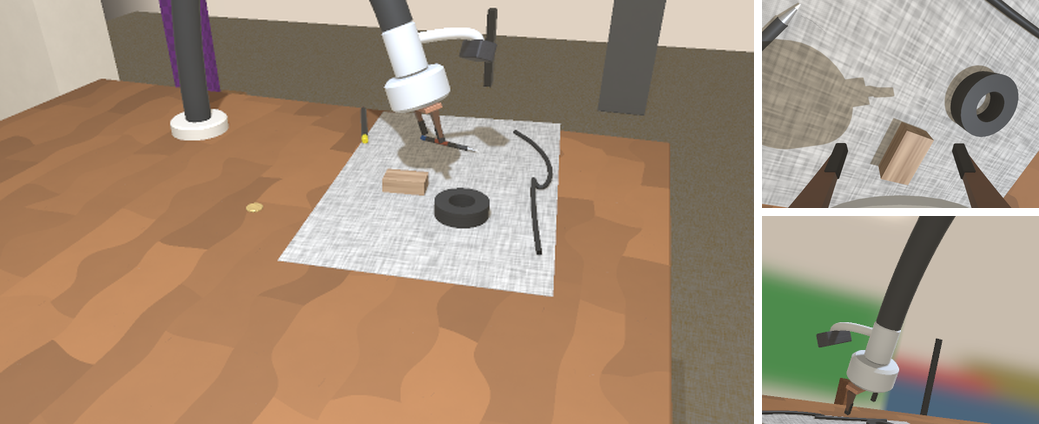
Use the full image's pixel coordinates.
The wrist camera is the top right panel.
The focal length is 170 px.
estimated 3D distance, point (994, 132) to the block at (905, 154) (millimetres): 100
estimated 3D distance, point (790, 27) to point (854, 111) (millimetres): 79
estimated 3D distance, point (897, 152) to point (996, 8) (millimetres): 160
estimated 3D distance, point (913, 179) to point (926, 190) (millimetres): 27
the block at (905, 154) range from camera (millimetres): 157
point (913, 179) distance to camera (millimetres): 195
